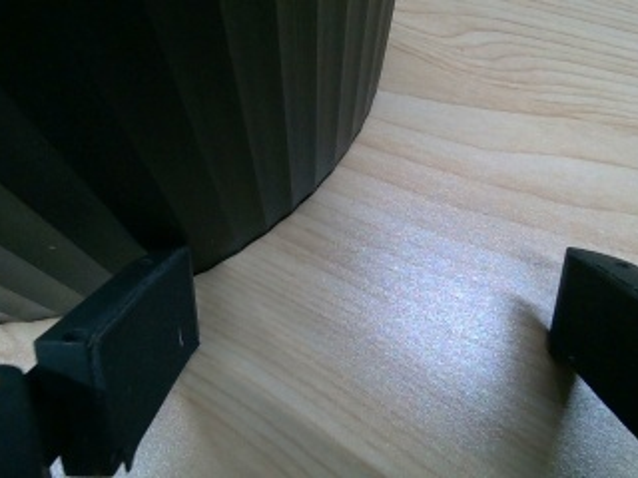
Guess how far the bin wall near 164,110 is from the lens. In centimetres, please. 6.2 centimetres
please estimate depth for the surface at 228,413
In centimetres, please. 9.5 centimetres
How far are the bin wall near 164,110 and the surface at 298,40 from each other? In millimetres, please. 22 millimetres
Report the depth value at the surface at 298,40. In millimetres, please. 62 millimetres
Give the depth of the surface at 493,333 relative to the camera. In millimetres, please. 100 millimetres
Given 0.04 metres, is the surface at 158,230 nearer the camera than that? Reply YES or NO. NO
